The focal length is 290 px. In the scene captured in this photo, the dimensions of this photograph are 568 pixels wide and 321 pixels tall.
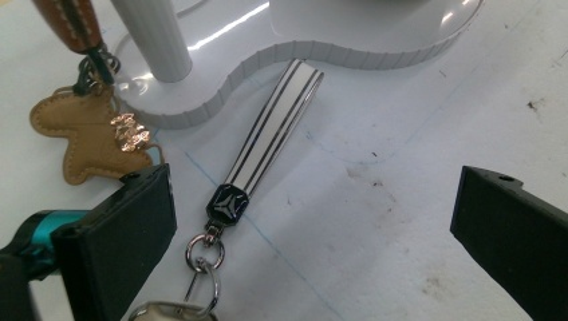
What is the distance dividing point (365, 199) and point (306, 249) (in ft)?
0.129

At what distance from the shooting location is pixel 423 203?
151 millimetres

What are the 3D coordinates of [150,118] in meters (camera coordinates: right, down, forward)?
(-0.065, -0.021, 0.140)

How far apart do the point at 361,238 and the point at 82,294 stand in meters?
0.117

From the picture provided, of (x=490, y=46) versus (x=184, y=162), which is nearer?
(x=184, y=162)

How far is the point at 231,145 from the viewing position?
150 millimetres

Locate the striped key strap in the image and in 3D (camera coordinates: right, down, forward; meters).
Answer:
[268, 131], at (-0.007, -0.014, 0.137)

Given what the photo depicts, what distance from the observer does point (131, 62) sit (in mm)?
143

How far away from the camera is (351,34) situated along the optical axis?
161mm

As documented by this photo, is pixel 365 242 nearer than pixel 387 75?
Yes

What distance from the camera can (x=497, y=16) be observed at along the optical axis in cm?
19.4

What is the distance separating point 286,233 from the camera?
140 mm

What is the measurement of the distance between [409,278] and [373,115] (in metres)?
0.086

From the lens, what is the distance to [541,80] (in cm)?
18.2

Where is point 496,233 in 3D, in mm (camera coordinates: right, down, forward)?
(58, 20, 79)

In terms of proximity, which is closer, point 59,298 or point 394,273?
point 59,298

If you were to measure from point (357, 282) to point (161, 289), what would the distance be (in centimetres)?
8.9

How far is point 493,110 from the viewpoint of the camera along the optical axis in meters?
0.172
